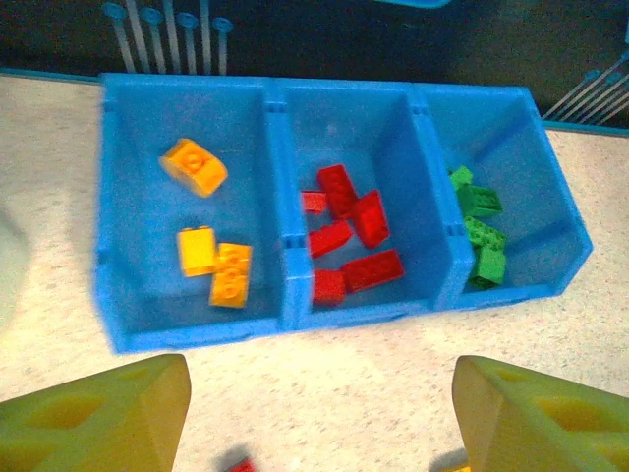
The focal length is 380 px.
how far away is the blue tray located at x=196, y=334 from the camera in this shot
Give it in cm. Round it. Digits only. 33
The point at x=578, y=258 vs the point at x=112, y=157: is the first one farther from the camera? yes
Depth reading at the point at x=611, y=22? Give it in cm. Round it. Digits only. 45
